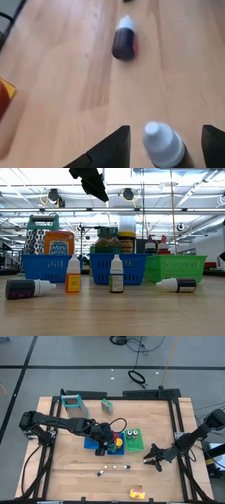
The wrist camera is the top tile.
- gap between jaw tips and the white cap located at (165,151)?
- Something like 0.5 in.
